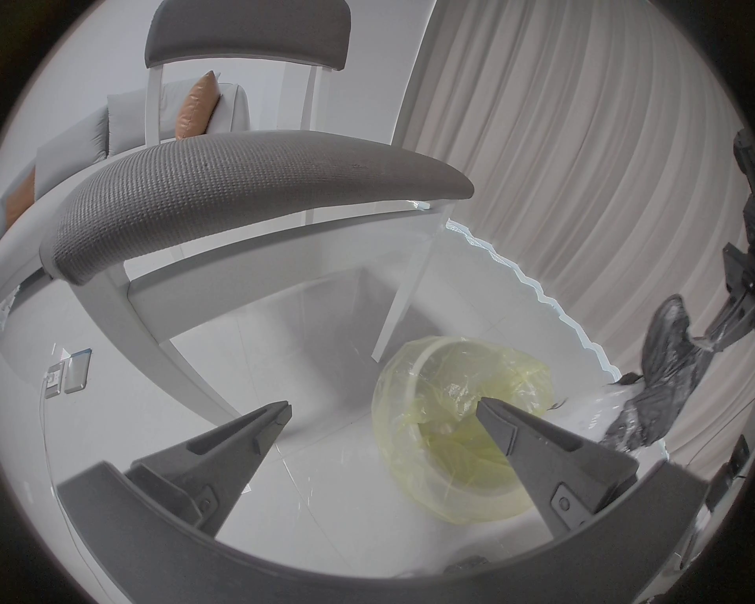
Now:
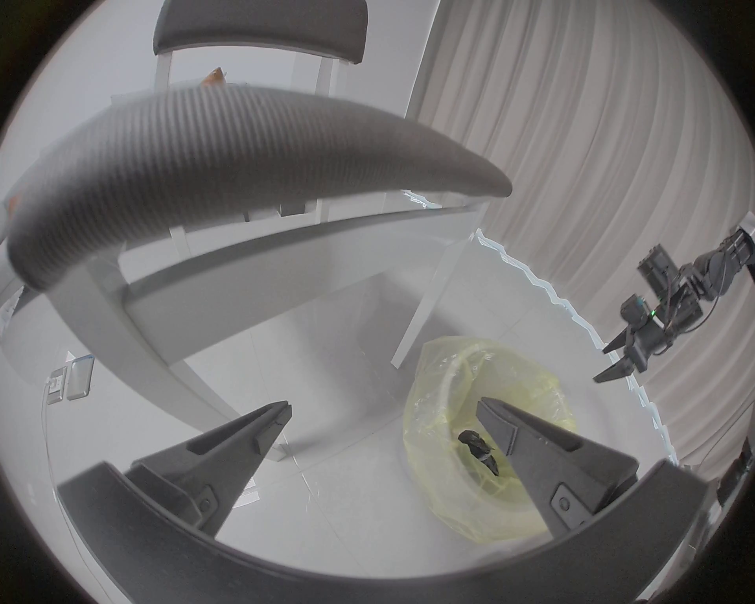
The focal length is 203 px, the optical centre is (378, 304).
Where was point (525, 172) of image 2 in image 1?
[514, 172]
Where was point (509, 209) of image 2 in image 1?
[499, 209]
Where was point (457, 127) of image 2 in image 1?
[447, 127]
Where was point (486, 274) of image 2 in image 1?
[473, 272]
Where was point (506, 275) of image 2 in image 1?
[494, 274]
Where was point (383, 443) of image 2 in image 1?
[361, 433]
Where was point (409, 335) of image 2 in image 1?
[385, 330]
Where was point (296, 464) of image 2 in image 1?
[279, 451]
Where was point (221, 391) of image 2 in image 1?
[211, 383]
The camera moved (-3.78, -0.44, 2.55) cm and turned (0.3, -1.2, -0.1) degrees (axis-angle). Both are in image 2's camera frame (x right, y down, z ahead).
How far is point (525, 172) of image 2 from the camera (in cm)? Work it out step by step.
In image 1: (514, 172)
Lens distortion: too large to triangulate
Depth by eye ≈ 95.9 cm
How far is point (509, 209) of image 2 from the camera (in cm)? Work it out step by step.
In image 1: (499, 209)
Lens distortion: too large to triangulate
Depth by eye ≈ 113.7 cm
